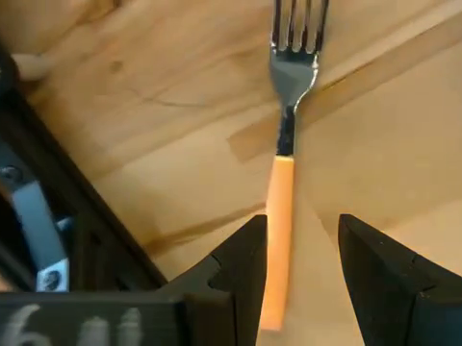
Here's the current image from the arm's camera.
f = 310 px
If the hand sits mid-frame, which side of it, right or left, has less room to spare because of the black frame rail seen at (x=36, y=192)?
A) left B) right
A)

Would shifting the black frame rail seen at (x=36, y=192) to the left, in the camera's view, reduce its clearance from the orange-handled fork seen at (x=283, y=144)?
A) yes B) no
B)

